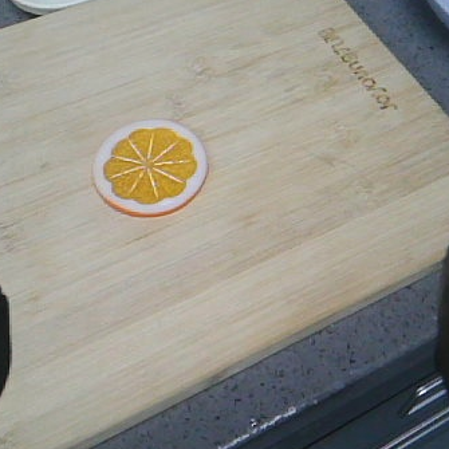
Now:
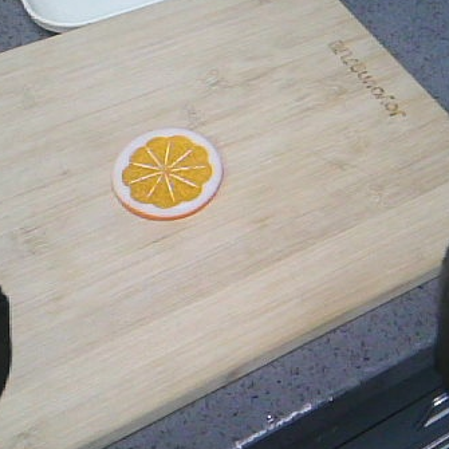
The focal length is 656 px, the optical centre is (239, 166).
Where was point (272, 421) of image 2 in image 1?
[256, 425]
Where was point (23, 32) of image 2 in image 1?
[1, 14]
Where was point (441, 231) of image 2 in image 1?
[431, 230]
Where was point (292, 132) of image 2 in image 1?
[280, 124]
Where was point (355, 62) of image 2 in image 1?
[347, 51]
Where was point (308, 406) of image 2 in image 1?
[292, 410]
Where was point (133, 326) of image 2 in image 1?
[114, 327]
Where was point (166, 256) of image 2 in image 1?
[149, 254]
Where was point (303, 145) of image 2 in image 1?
[291, 138]
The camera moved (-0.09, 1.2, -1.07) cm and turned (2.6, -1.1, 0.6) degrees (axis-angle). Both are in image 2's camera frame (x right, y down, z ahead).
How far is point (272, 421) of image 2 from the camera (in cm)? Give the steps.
In image 1: (256, 425)
Lens distortion: small
Corrected for the turn = (256, 425) rotated by (-2.6, 1.1, -0.6) degrees = (272, 460)
Shift in y = 460 − 421 = 39 px
Pixels from centre = 460 − 166 = 294 px
Depth = (focal length × move down − pixels from centre × move ahead) / shift = (656 × 1.2 − 294 × (-1.07)) / 39 = (787.2 − (-314.58)) / 39 = 1101.78 / 39 = 28.3 cm
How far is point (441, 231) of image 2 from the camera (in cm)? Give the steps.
In image 1: (431, 230)
Lens distortion: small
Corrected for the turn = (431, 230) rotated by (-2.6, 1.1, -0.6) degrees = (447, 259)
Shift in y = 259 − 231 = 28 px
Pixels from centre = 259 − 166 = 93 px
Depth = (focal length × move down − pixels from centre × move ahead) / shift = (656 × 1.2 − 93 × (-1.07)) / 28 = (787.2 − (-99.51)) / 28 = 886.71 / 28 = 31.7 cm
